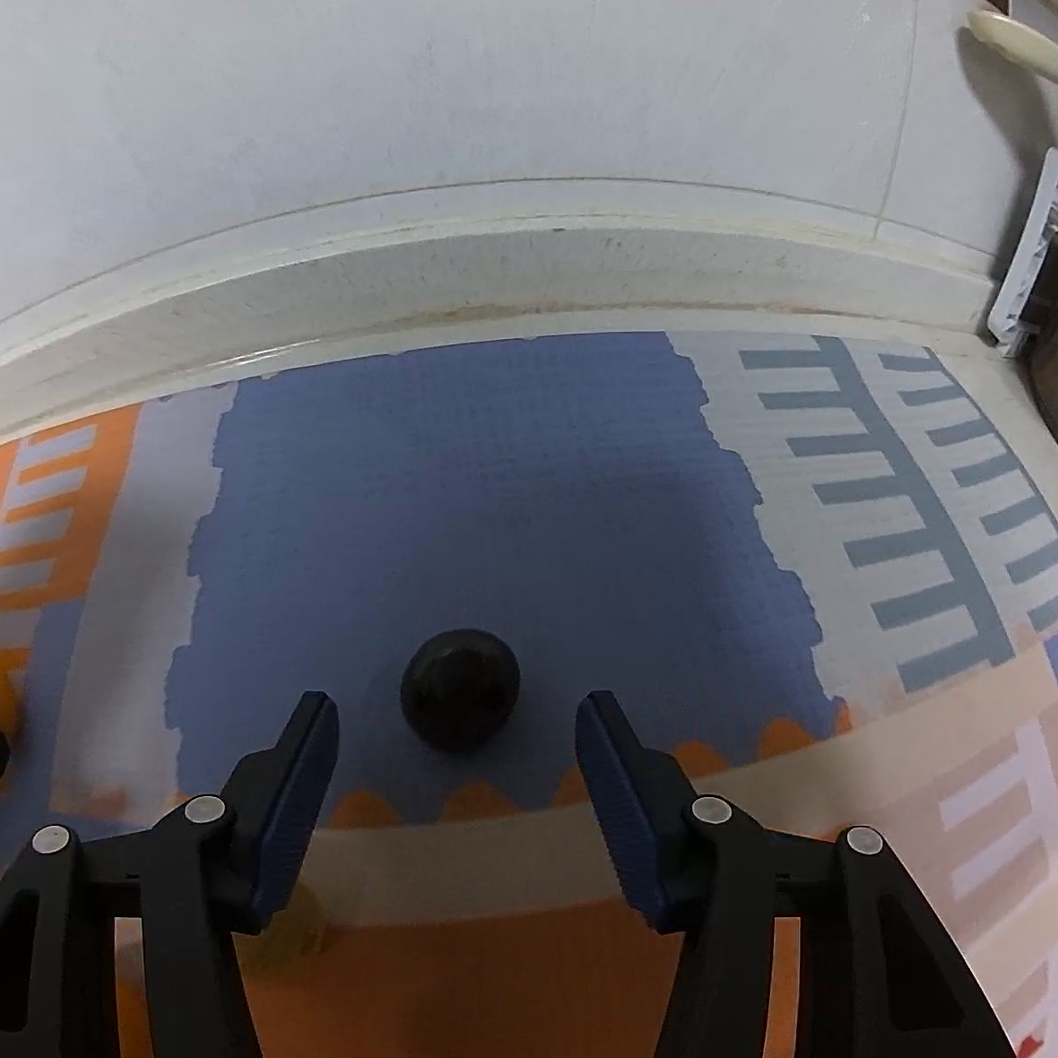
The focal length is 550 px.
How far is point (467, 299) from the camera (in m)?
0.230
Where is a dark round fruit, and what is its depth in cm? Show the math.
Position in the image: (460, 680)
Endpoints: (416, 731), (505, 642)
Size in the image = √((505 − 416)² + (731 − 642)²) = 126 px
Real size ≈ 2.9 cm
Depth = focal length × real size ÷ size in the image = 550 × 2.9 ÷ 126 = 12.7 cm
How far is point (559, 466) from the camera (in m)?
0.180
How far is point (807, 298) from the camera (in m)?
0.227
